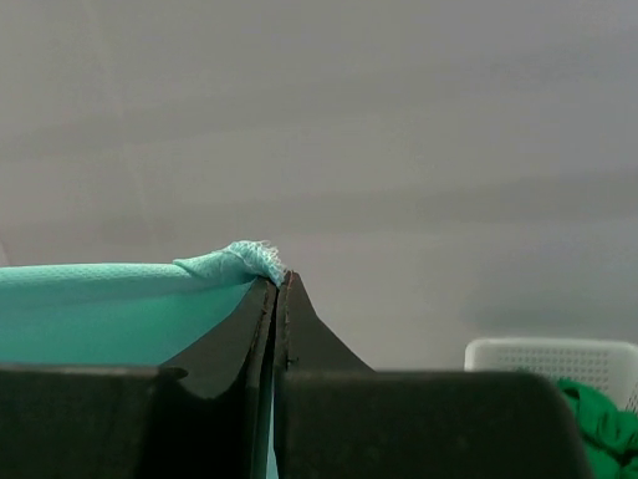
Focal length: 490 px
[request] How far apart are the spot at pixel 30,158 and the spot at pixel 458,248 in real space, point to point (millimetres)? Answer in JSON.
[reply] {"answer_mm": 808}
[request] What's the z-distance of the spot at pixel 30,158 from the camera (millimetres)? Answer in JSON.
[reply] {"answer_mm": 911}
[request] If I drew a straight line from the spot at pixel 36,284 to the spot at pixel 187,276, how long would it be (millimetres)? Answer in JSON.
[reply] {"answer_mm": 47}
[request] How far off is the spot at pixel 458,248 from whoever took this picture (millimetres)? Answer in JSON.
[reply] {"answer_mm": 794}
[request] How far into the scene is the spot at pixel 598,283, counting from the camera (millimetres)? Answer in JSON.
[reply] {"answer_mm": 765}
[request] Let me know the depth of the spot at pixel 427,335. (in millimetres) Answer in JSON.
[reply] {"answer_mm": 867}
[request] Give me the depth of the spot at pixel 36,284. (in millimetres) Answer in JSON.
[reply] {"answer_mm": 145}
